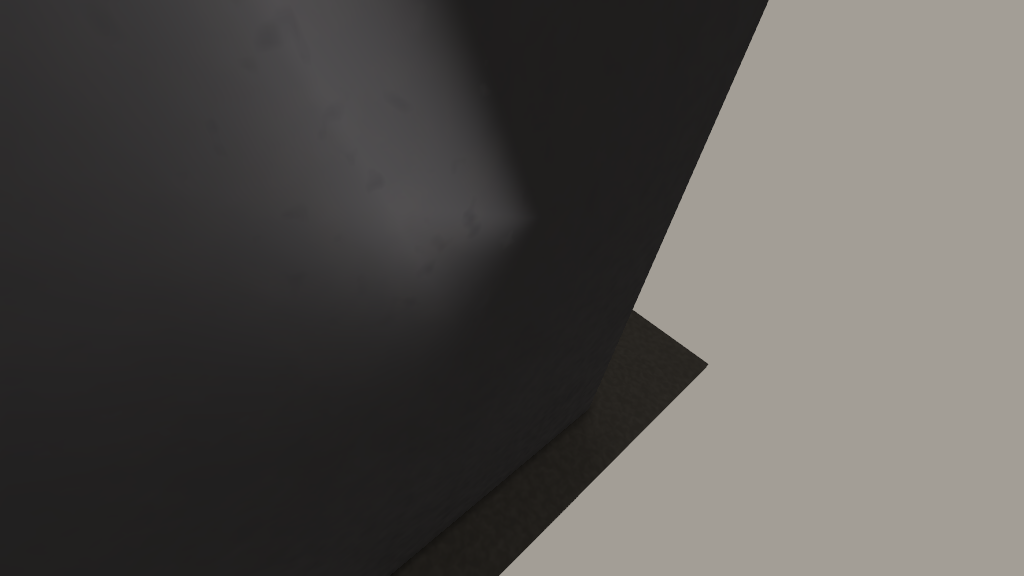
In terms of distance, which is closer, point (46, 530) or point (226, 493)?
point (46, 530)

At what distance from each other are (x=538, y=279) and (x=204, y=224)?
84.1cm

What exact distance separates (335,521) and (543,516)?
4.314 feet

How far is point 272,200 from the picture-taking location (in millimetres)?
548

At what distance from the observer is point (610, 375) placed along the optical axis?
115.15 inches

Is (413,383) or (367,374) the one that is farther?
(413,383)

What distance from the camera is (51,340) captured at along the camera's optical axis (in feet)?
1.549

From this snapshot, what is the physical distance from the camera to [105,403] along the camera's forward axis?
1.821 feet

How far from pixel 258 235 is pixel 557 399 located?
1.753 meters

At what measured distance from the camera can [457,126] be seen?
0.681 metres

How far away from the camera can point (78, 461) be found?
1.891 feet

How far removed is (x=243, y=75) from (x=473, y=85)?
1.124 feet

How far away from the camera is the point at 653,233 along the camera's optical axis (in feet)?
5.248

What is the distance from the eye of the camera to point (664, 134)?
1.187 metres

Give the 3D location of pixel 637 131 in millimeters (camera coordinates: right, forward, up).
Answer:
(361, 1077, 450)

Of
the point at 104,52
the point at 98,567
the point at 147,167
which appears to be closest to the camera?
the point at 104,52

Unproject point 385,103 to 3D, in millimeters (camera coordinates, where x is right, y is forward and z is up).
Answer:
(-194, 576, 283)

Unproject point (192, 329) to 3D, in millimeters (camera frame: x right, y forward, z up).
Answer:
(-492, 577, -64)

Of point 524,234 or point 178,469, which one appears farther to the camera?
point 524,234

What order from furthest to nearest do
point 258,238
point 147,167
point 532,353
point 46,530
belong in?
point 532,353, point 46,530, point 258,238, point 147,167

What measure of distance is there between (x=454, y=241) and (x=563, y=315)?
737mm

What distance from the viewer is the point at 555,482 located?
2281 millimetres

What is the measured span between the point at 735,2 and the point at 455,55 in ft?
3.037
